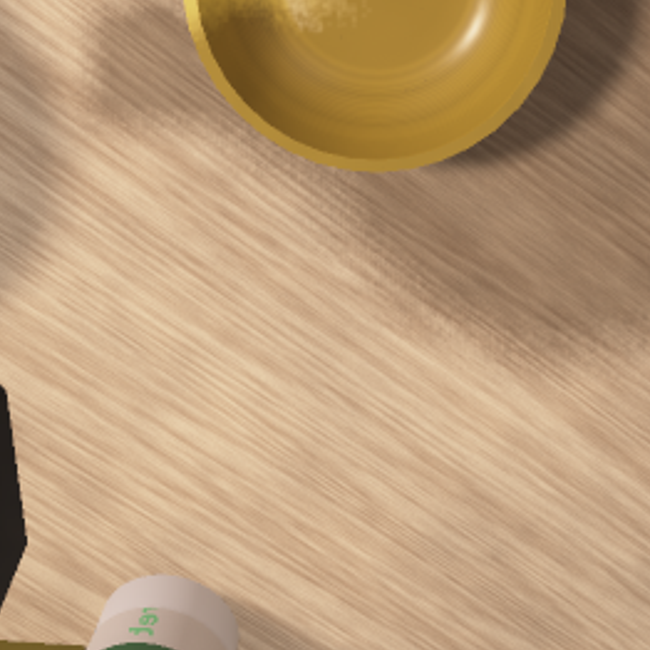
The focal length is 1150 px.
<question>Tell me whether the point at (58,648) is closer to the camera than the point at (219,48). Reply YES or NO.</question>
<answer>NO</answer>
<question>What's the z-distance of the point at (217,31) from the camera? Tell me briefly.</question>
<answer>The camera is separated from the point at (217,31) by 26.1 centimetres.</answer>
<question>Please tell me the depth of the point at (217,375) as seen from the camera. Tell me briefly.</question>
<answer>The point at (217,375) is at a depth of 32.2 centimetres.</answer>
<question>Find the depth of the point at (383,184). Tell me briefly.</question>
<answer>The z-distance from the camera to the point at (383,184) is 29.2 centimetres.</answer>
